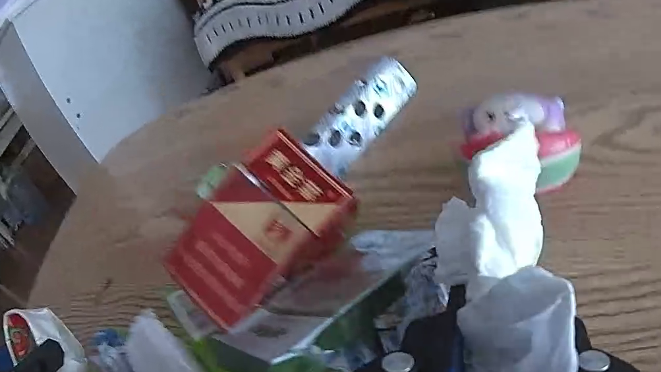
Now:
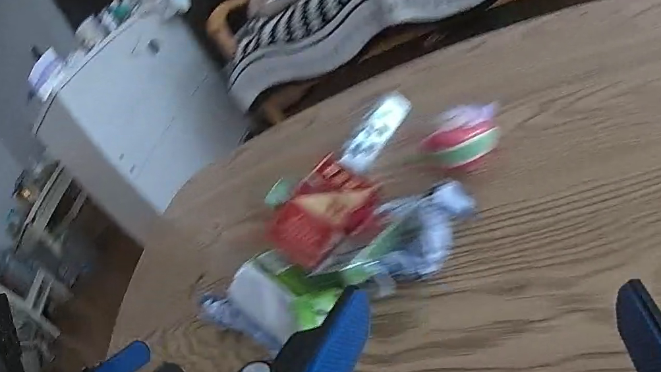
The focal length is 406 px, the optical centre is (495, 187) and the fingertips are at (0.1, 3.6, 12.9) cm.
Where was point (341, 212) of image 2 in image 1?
[288, 238]
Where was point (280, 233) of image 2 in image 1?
[187, 262]
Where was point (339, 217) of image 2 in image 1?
[283, 247]
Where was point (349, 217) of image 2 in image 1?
[300, 250]
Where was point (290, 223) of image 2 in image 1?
[205, 246]
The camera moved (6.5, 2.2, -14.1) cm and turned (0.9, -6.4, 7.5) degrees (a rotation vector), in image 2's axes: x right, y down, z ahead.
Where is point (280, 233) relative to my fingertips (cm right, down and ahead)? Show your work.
Match in image 1: (187, 262)
Lens distortion: too large to triangulate
Estimated depth ≈ 29.4 cm
Right of the camera ≈ -17.5 cm
Down from the camera ≈ 3.7 cm
Offset = (right, down, depth) − fingertips = (-17.5, 3.7, 29.4) − (0.1, 3.6, 12.9) = (-17.6, 0.1, 16.5) cm
Is that point where the fingertips would close? no
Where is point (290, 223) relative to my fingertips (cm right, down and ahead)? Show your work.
Match in image 1: (205, 246)
Lens distortion: too large to triangulate
Estimated depth ≈ 30.0 cm
Right of the camera ≈ -16.7 cm
Down from the camera ≈ 2.9 cm
Offset = (right, down, depth) − fingertips = (-16.7, 2.9, 30.0) − (0.1, 3.6, 12.9) = (-16.8, -0.7, 17.1) cm
Is that point where the fingertips would close? no
